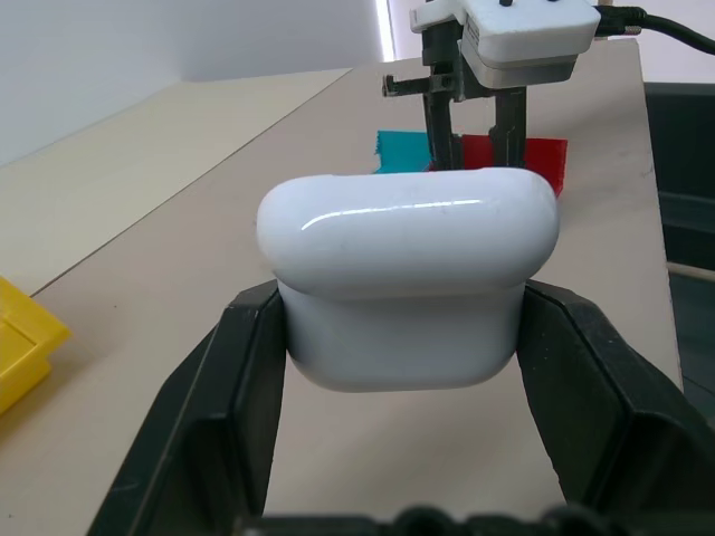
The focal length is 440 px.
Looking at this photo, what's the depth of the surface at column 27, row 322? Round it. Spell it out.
Twenty-one centimetres
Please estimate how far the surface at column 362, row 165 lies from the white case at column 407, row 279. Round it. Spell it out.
Thirty-two centimetres
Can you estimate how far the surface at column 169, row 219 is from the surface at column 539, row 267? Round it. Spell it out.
Thirty-five centimetres
